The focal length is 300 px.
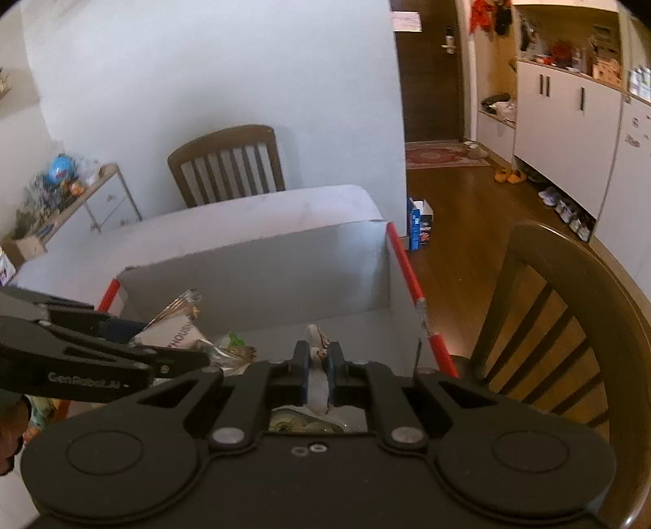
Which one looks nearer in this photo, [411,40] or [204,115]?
[204,115]

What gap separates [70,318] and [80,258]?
58.3 cm

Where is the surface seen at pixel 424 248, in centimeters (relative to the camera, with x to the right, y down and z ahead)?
(55.9, -16.5, 155.1)

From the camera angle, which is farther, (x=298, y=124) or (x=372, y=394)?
(x=298, y=124)

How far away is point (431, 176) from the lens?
2.139 m

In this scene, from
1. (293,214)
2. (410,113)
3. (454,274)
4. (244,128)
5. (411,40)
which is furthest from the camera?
(410,113)

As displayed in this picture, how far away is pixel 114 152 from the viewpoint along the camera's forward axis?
1.071 metres

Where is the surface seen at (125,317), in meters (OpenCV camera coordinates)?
(-0.200, 0.039, 0.265)

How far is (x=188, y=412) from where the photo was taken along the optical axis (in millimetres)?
63

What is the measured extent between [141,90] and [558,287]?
57.39 inches

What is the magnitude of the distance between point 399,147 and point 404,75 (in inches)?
64.26

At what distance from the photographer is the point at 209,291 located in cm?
28.6

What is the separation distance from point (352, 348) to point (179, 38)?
1.260m

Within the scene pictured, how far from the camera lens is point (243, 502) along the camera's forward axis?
38 mm

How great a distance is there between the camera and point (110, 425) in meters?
0.050

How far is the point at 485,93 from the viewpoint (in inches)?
82.99

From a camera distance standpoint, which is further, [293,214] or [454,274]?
[454,274]

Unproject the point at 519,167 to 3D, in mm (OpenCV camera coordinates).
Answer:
(1604, -895, 1929)

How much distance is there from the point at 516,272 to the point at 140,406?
50.2 cm

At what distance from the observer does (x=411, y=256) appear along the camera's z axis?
1.520 meters

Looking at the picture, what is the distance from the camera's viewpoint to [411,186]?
6.791 feet

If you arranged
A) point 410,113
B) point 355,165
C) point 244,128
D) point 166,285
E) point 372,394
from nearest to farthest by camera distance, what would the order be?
1. point 372,394
2. point 166,285
3. point 244,128
4. point 355,165
5. point 410,113

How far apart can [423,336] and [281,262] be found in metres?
0.146
